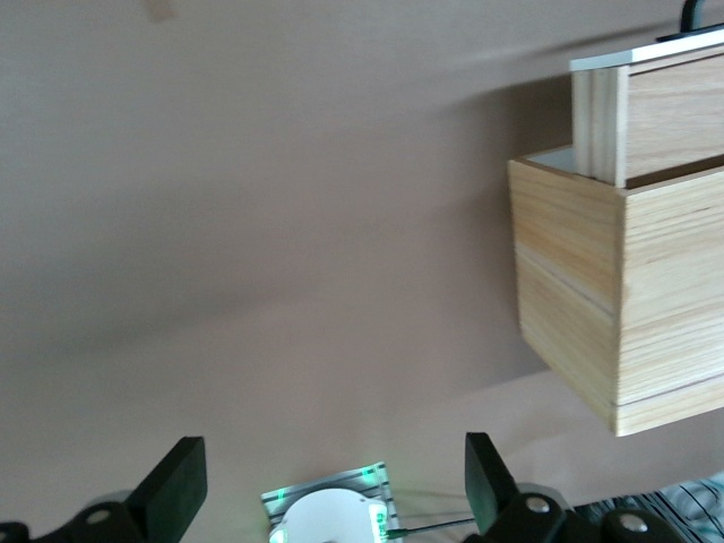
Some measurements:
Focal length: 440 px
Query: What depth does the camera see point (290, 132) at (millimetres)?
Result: 470 millimetres
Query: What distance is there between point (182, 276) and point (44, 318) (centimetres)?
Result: 16.5 centimetres
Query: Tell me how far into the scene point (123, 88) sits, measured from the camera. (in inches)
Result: 16.9 inches
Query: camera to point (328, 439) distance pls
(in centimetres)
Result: 63.9 centimetres
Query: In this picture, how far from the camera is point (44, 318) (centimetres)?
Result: 50.3 centimetres
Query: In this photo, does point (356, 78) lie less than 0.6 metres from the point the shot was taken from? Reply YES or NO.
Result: YES
